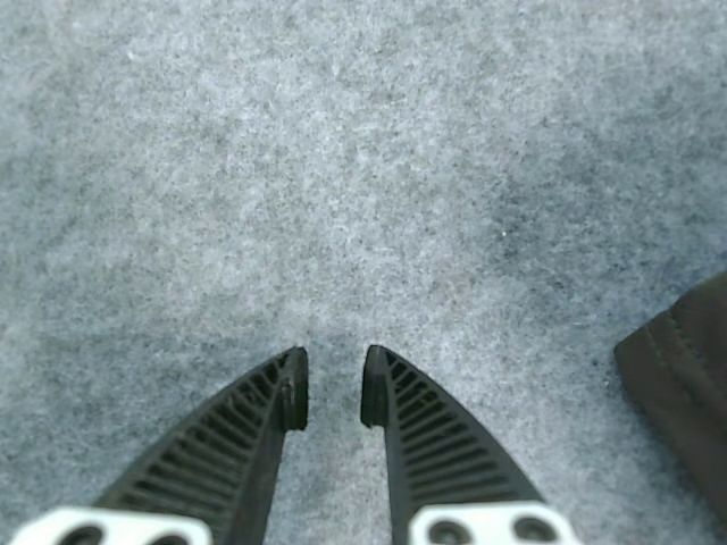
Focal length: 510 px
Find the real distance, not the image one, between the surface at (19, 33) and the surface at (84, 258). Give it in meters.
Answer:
Best guess: 0.081 m.
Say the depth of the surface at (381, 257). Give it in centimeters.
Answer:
Its depth is about 16.7 cm.
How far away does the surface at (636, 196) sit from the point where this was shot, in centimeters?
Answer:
The surface at (636, 196) sits about 16.5 cm away.
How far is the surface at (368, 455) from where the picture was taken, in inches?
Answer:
The depth is 6.3 in.
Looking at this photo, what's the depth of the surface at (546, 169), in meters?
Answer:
Somewhere near 0.168 m.
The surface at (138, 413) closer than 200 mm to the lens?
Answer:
yes
